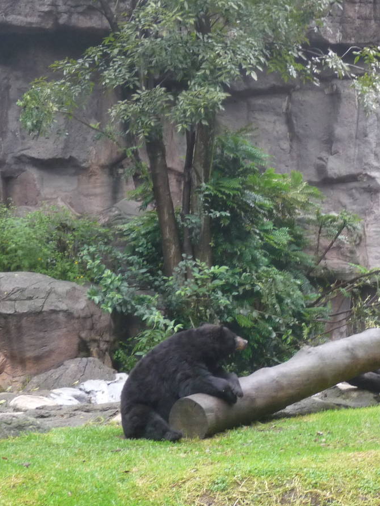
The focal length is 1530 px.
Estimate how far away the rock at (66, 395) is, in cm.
1550.0
